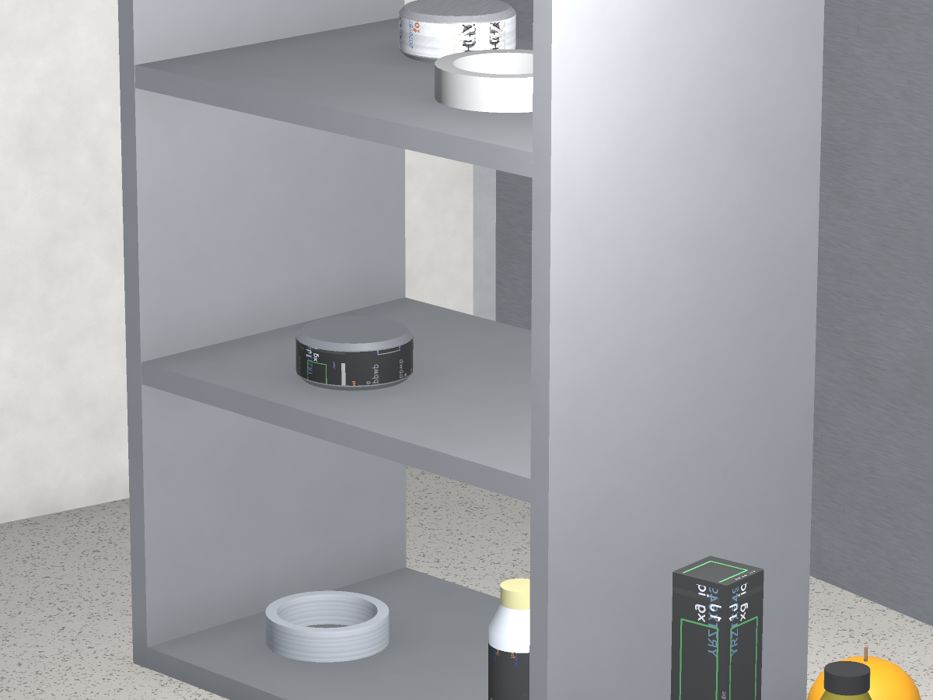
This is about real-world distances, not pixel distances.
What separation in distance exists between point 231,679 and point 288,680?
0.140 feet

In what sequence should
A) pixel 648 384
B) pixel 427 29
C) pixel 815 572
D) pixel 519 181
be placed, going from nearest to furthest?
1. pixel 648 384
2. pixel 427 29
3. pixel 815 572
4. pixel 519 181

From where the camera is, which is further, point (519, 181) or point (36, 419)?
point (519, 181)

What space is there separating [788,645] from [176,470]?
0.478 m

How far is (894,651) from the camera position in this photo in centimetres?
297.9

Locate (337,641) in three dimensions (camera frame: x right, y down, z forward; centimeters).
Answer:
(-9.6, 21.6, 290.2)

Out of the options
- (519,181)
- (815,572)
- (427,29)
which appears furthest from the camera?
(519,181)

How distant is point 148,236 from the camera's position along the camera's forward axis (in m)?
2.858

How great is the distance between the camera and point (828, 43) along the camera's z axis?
310.9 centimetres

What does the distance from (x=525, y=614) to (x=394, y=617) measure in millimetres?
273

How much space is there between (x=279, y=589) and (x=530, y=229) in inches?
23.08

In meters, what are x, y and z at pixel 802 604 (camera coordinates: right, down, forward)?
(0.241, 0.182, 2.806)

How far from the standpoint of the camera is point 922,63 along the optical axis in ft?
9.908

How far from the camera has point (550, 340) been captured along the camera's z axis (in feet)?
8.411

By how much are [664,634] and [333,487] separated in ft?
1.395

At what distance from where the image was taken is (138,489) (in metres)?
2.908

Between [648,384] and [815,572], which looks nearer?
[648,384]

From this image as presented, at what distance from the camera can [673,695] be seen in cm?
253.7

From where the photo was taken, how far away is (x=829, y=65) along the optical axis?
3.113 metres

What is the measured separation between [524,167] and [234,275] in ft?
1.429

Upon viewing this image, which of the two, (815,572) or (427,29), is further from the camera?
(815,572)

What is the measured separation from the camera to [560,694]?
8.657 feet

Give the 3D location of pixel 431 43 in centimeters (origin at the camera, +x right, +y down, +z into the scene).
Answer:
(-2.5, -22.0, 281.8)
